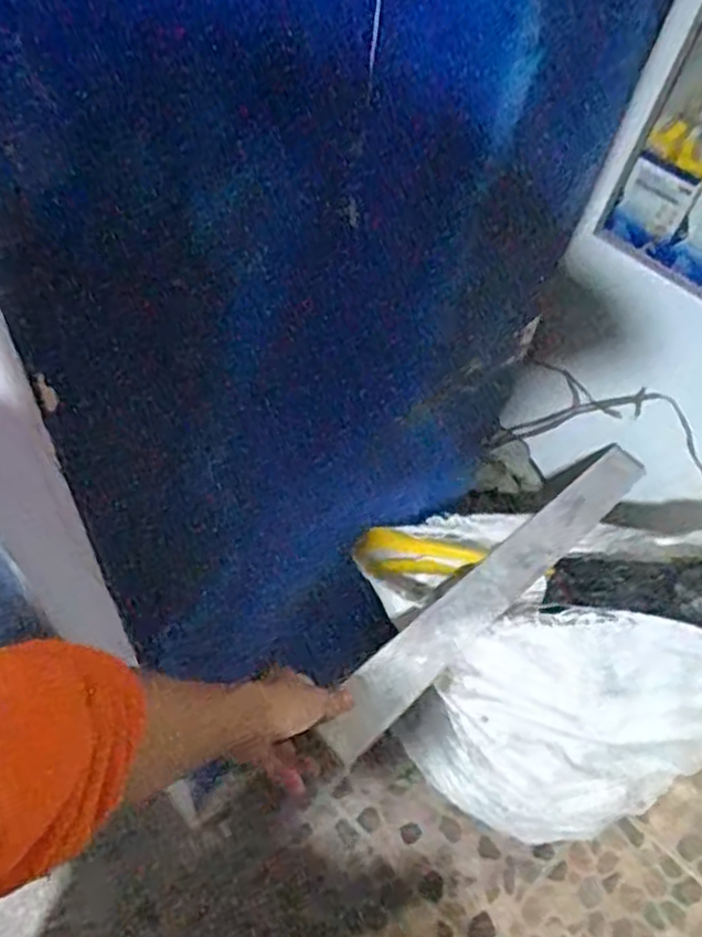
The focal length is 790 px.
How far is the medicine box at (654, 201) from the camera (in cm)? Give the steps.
Opposite edges: (664, 161), (627, 240)
Actual size ≈ 9.9 cm
Apparent size = √((664 - 627)² + (240 - 161)²) = 87 px
Distance = focal length · actual size / apparent size = 790 · 9.9 / 87 = 89.9 cm
